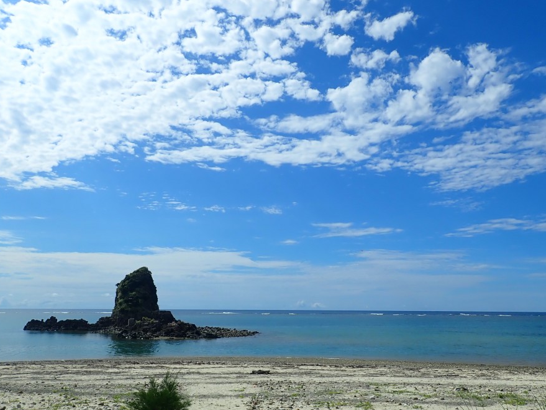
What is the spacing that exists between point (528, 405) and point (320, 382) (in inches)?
424

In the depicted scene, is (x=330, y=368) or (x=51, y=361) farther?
(x=51, y=361)

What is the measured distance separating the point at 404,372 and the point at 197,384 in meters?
14.2

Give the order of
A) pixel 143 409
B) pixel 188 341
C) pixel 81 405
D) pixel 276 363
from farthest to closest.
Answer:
pixel 188 341 > pixel 276 363 > pixel 81 405 > pixel 143 409

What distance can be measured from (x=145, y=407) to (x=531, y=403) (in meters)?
14.6

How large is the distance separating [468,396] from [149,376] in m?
17.8

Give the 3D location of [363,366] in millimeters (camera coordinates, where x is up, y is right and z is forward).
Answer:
(-12956, 7239, 34012)

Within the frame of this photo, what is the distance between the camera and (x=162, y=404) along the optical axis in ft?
38.8

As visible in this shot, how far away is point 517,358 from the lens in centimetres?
4248

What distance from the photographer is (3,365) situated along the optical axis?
35.0 m

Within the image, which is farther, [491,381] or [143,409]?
[491,381]

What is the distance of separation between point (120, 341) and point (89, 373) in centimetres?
4340

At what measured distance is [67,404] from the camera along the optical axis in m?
16.7

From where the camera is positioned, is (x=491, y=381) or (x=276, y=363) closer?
(x=491, y=381)

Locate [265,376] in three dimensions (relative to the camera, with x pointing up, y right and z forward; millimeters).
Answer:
(-10550, -437, 26181)

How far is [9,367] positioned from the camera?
33371 millimetres

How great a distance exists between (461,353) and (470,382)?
1053 inches

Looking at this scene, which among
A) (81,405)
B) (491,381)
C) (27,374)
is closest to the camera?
(81,405)

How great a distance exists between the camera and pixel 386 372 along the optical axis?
94.3 ft

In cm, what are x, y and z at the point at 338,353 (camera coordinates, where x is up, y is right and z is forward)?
(-1653, 732, 4711)

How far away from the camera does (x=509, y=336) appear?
72763 millimetres

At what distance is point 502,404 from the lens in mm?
16289

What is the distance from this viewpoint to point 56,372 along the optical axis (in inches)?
1133
